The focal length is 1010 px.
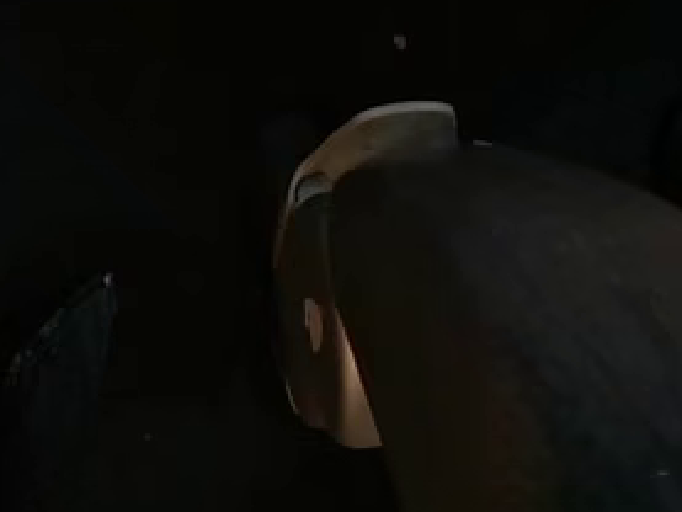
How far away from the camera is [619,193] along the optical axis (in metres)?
0.182

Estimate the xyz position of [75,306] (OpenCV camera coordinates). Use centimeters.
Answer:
(-2.8, 0.5, 10.5)

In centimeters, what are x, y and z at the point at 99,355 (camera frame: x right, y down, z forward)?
(-2.7, 1.1, 11.5)

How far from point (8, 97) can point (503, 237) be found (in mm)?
492

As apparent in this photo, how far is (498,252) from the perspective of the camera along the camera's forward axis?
15.8cm

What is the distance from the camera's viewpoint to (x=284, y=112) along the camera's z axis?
0.602m

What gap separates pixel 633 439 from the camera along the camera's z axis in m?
0.116

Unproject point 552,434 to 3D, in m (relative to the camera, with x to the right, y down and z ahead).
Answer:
(0.025, 0.021, 0.120)

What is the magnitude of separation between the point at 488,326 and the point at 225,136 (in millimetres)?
474

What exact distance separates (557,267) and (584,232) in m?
0.013

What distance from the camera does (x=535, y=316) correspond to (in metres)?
0.138

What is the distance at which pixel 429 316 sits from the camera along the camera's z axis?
0.156 m

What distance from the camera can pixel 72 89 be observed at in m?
0.596

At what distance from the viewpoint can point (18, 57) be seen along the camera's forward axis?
1.936ft

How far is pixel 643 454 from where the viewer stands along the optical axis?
113 millimetres
